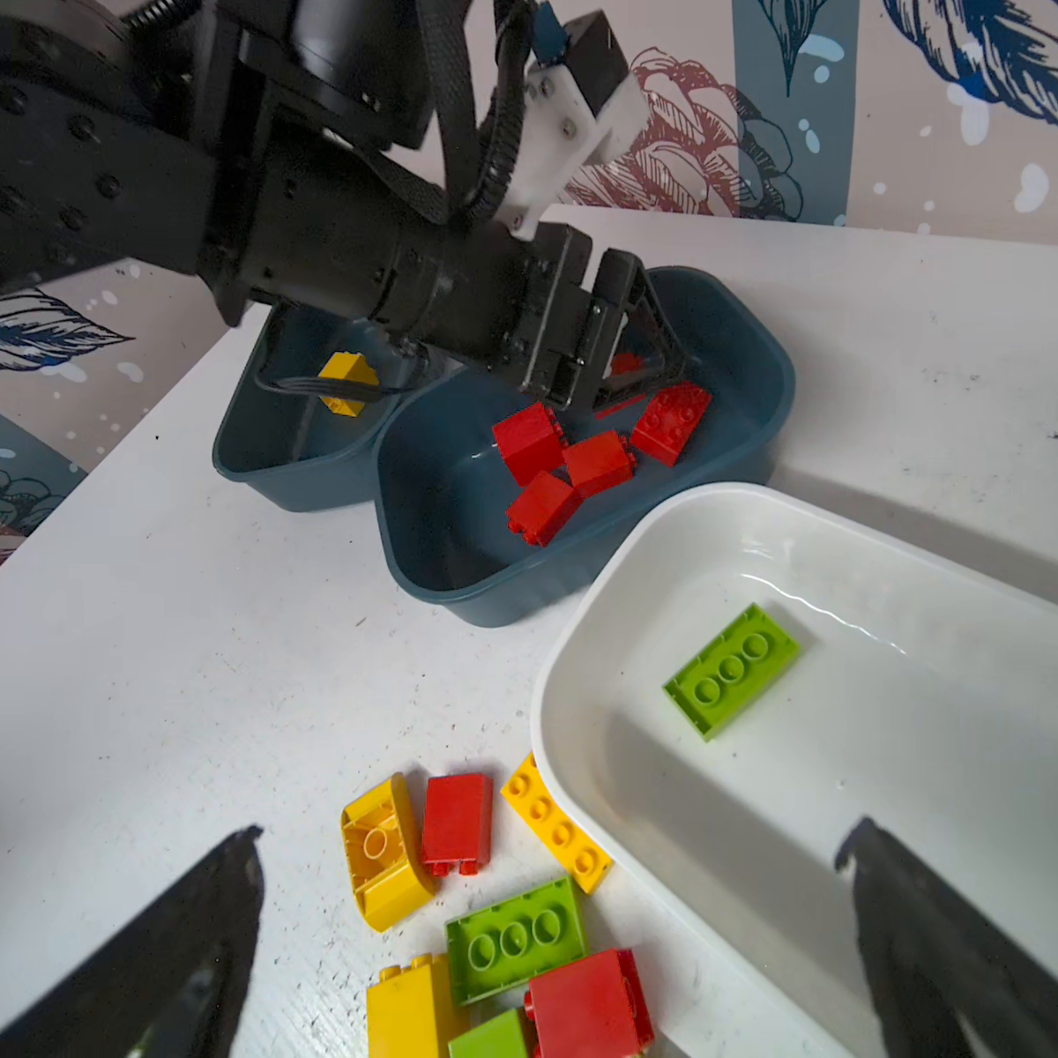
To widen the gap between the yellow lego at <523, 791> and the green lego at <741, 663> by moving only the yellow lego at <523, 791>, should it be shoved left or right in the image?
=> Left
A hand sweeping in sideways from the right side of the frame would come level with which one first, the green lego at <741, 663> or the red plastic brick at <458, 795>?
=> The green lego
